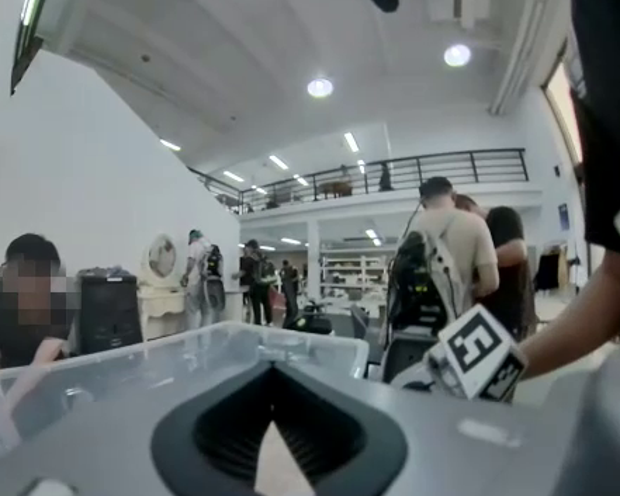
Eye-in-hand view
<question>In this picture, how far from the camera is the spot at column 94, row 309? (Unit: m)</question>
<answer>The distance from the camera to the spot at column 94, row 309 is 1.16 m.</answer>
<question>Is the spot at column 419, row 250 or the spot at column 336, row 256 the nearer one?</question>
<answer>When the spot at column 419, row 250 and the spot at column 336, row 256 are compared by distance to the camera, the closer is the spot at column 419, row 250.</answer>
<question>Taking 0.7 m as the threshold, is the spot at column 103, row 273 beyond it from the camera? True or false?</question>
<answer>true</answer>
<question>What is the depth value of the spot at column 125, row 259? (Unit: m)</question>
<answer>The spot at column 125, row 259 appears at a camera distance of 1.99 m.</answer>
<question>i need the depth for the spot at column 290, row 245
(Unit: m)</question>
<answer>The estimated depth of the spot at column 290, row 245 from the camera is 6.66 m.</answer>
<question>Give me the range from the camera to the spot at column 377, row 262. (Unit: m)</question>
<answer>The spot at column 377, row 262 lies at roughly 5.67 m from the camera.</answer>
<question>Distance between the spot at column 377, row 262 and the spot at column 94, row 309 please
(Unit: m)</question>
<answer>The straight-line distance between the spot at column 377, row 262 and the spot at column 94, row 309 is 5.74 m.</answer>
